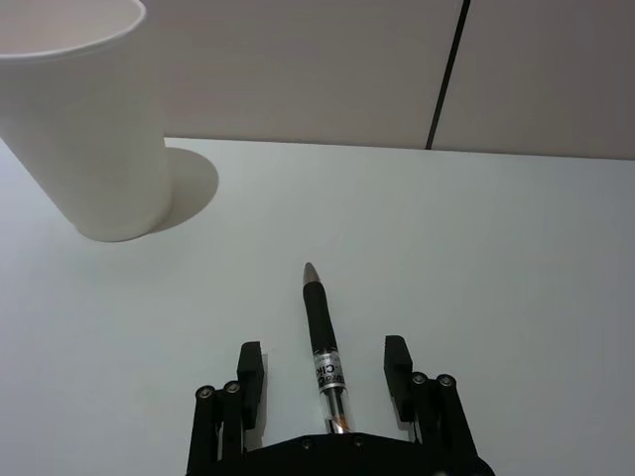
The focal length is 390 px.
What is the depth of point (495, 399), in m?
0.189
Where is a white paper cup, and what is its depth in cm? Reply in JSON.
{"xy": [80, 109], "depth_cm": 16.9}
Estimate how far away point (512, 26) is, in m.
0.242
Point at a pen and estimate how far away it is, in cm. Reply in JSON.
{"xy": [333, 396], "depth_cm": 16.8}
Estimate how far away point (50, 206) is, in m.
0.258
